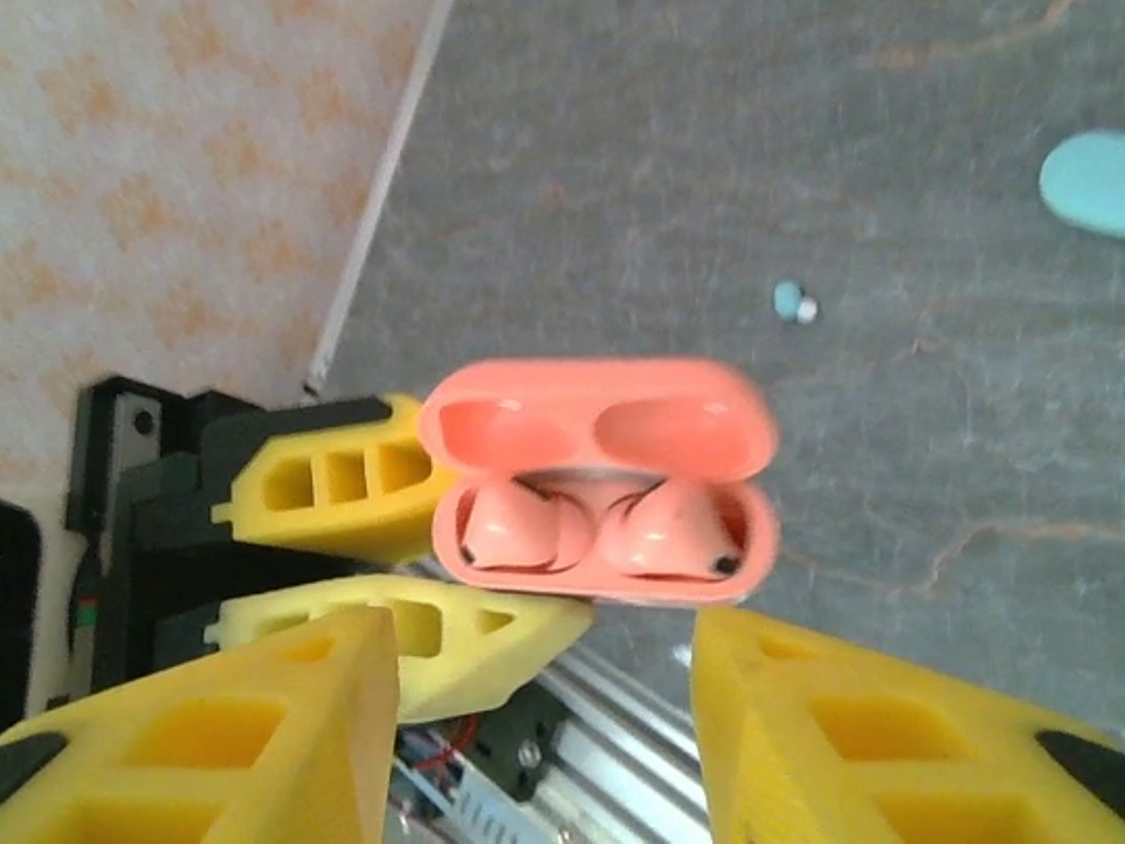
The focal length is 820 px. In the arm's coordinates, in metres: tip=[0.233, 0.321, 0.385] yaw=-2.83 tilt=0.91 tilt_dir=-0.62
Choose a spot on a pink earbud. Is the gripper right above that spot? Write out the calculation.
Pink earbud: pixel (661, 532)
Where the gripper would land: (1022, 556)
Offset right in the image ≈ -0.007 m
Offset up in the image ≈ 0.013 m
Image right, in the arm's axes = (cos(yaw), sin(yaw)) = (cos(-2.83), sin(-2.83)) = (-0.952, -0.307)
Image up, in the arm's axes = (-sin(yaw), cos(yaw)) = (0.307, -0.952)
Move = offset right * image right + offset up * image up = -0.007 * (-0.952, -0.307) + 0.013 * (0.307, -0.952) = (0.011, -0.010) m
Target = tip + move = (0.233, 0.321) + (0.011, -0.010) = (0.244, 0.311) m
Length of the move = sqrt(0.011^2 + (-0.010)^2) = 0.015 m
Lined up (within 0.02 m)? 0.015 < 0.02, so yes
